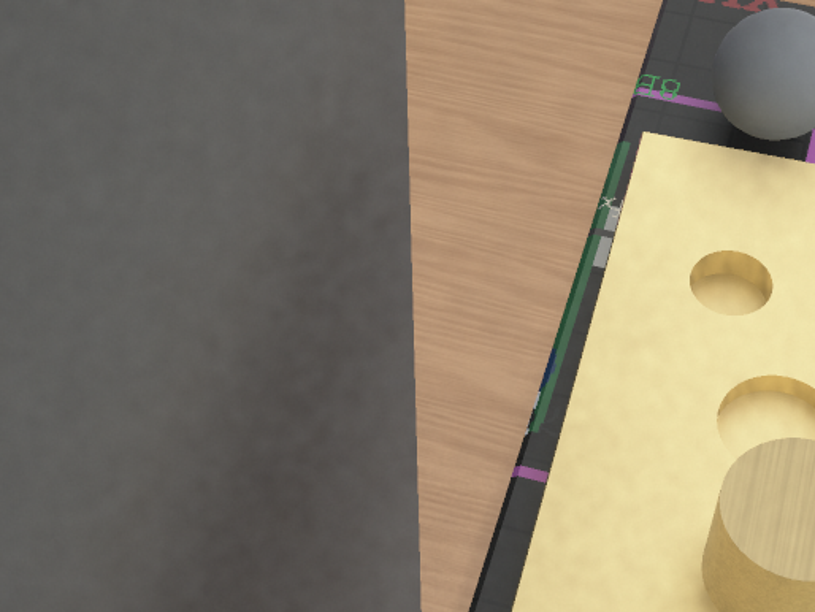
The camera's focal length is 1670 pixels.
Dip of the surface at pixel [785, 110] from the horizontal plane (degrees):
77
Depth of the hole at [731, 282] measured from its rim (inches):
0.5
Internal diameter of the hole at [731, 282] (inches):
1.0
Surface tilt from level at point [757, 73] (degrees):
51
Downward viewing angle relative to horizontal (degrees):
53
